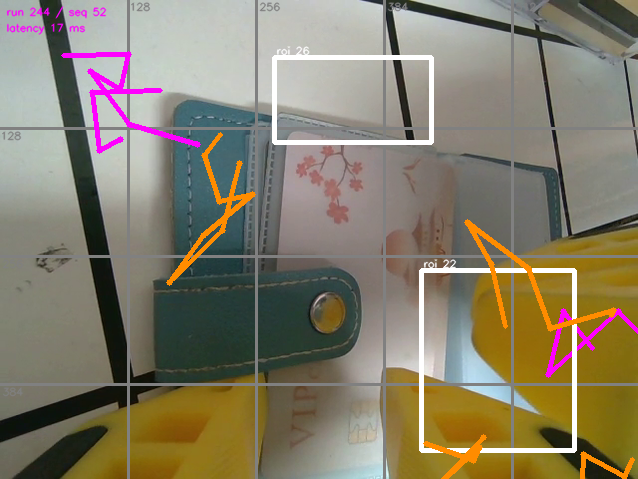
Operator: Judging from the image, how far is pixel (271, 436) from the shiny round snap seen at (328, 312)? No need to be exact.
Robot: That's roughly 31 millimeters.
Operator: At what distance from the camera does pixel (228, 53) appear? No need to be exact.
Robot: Around 102 millimeters.
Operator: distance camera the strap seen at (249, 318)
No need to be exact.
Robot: 85 millimeters from the camera.
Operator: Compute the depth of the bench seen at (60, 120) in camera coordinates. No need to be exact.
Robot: Its depth is about 81 millimeters.
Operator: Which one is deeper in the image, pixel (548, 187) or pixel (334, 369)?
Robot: Pixel (548, 187) is more distant.
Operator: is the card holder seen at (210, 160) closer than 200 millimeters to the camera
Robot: yes
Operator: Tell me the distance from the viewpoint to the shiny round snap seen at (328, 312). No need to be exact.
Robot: The depth is 93 millimeters.
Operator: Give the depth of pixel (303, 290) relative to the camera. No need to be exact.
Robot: That's 90 millimeters.
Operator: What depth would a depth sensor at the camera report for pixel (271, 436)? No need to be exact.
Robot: 91 millimeters or so.
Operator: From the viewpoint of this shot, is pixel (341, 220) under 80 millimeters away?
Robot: no
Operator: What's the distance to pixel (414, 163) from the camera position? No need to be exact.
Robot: 117 millimeters or so.
